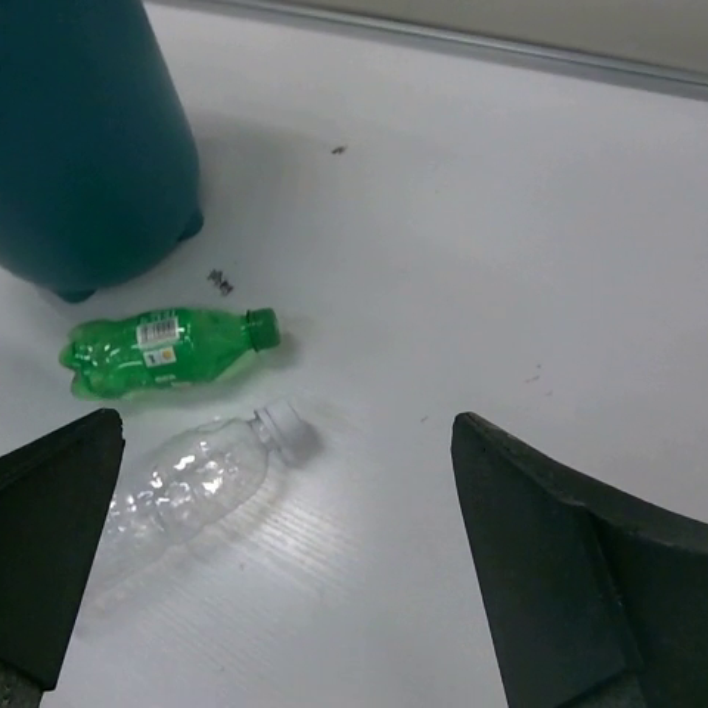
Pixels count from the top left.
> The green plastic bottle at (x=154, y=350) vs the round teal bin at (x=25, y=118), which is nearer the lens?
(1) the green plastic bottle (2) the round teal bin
2
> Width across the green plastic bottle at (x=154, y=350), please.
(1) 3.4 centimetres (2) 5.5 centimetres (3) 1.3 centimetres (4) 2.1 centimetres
2
